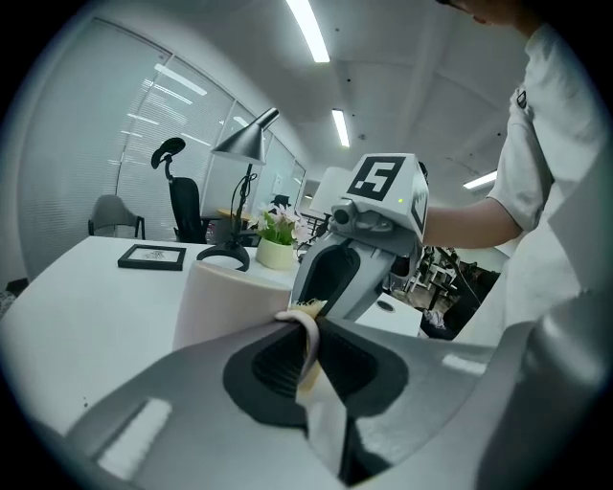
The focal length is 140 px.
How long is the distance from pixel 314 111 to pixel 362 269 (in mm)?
3788

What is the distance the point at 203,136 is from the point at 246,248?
1960 mm

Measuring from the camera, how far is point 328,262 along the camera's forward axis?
6.54 inches

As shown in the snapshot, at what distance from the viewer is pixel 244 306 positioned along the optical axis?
0.10m

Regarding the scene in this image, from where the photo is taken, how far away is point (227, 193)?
2.06m

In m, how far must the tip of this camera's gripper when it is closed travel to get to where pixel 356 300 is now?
0.03

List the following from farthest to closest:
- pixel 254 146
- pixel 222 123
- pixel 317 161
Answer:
pixel 317 161
pixel 222 123
pixel 254 146

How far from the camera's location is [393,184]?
11.0 cm

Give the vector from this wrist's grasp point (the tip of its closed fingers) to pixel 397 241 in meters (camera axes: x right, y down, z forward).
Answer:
(0.073, -0.057, 0.009)

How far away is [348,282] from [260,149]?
35.7 centimetres

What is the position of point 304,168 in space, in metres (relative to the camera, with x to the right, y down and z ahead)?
(-0.115, -2.333, 4.070)

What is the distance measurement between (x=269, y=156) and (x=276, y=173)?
0.44m

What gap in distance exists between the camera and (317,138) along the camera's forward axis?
338.4 cm

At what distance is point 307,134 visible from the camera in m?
3.30

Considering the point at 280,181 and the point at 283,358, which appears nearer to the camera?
the point at 283,358

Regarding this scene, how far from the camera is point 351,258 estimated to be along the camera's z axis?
0.14 m

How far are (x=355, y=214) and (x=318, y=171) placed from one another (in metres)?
4.68

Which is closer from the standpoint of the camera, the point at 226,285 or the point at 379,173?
the point at 226,285

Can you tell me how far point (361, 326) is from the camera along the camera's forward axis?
0.08m

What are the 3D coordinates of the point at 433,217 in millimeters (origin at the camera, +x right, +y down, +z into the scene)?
(169, -38, 158)

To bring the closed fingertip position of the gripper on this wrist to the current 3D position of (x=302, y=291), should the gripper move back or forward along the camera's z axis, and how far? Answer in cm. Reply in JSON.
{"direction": "forward", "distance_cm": 3.5}

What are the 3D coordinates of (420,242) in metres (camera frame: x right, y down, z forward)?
(0.116, -0.003, 0.127)

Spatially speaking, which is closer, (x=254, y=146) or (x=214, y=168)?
(x=254, y=146)

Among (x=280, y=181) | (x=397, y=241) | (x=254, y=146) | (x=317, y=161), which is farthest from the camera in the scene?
(x=317, y=161)

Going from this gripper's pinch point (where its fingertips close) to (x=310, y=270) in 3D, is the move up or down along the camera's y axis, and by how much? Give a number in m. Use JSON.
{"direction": "up", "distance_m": 0.026}

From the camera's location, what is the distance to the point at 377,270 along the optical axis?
0.383ft

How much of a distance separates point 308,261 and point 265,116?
482 millimetres
